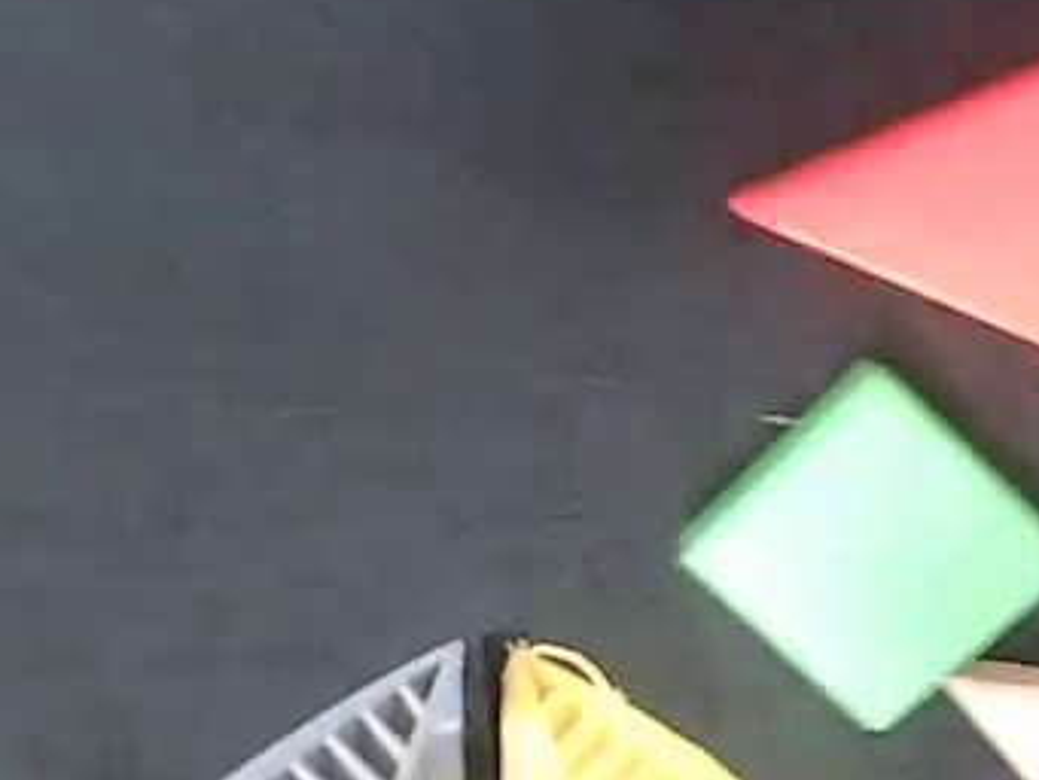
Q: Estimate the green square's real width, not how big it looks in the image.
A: 38mm or so.
